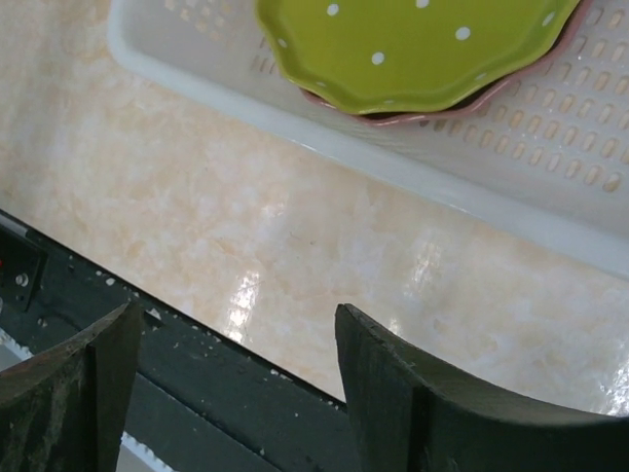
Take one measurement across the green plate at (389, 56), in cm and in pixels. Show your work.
Actual span ≈ 14.9 cm
Edges: (275, 57), (540, 57)
Span in the image = 540 - 275 = 265 px
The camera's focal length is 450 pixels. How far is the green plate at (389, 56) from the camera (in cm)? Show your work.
Distance from the camera = focal length · actual span / span in the image = 450 · 14.9 / 265 = 25.3 cm
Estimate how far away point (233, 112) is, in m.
0.232
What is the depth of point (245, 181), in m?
0.352
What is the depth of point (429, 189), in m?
0.181
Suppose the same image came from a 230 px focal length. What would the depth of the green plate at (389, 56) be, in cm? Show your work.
Distance from the camera = focal length · actual span / span in the image = 230 · 14.9 / 265 = 12.9 cm
